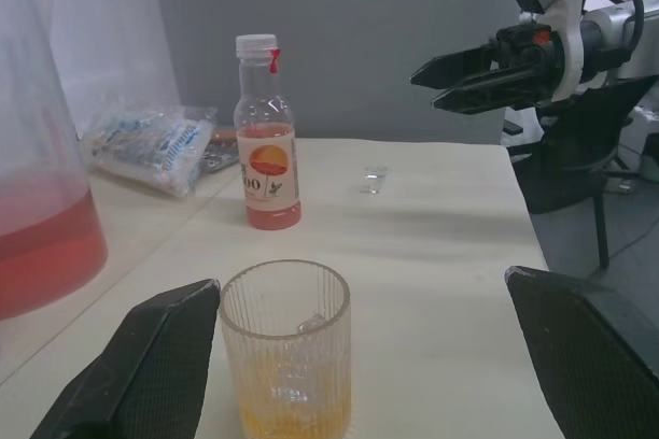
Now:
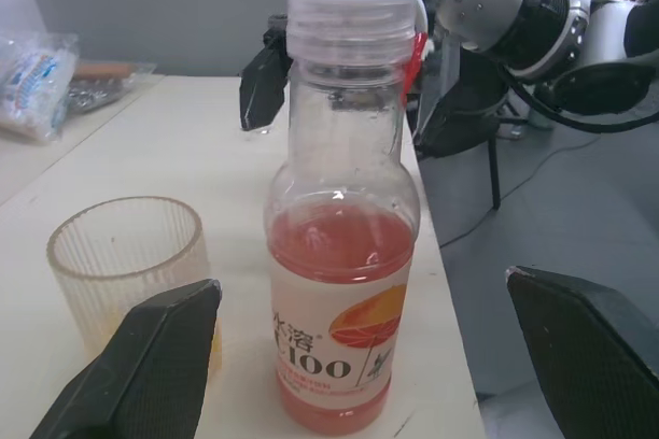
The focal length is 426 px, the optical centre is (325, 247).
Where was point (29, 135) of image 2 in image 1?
[170, 192]
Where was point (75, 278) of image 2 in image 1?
[241, 334]
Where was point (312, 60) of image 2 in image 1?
moved
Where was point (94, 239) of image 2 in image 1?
[248, 297]
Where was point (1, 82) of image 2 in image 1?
[153, 148]
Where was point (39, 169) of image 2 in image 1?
[177, 223]
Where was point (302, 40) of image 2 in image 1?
moved
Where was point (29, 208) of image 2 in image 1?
[170, 258]
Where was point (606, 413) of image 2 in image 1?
on the gripper
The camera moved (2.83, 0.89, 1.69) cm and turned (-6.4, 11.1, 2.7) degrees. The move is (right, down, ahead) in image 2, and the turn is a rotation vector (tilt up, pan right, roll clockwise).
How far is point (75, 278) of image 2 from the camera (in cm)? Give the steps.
In image 1: (241, 334)
Lens distortion: small
Corrected for the turn = (241, 334) rotated by (6.4, -11.1, -2.7) degrees = (156, 295)
Disparity in x = 156 - 75 = 81 px
Pixels from centre = 156 - 325 = -169 px
Depth = (focal length · move right - pixels from centre · move ahead) / disparity = (426 · 2.83 - (-169) · 1.69) / 81 = (1205.58 - (-285.61)) / 81 = 1491.19 / 81 = 18.4 cm
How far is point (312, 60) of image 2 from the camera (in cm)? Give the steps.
In image 1: it moved, so can't triangulate
Depth by eye ≈ 13.1 cm
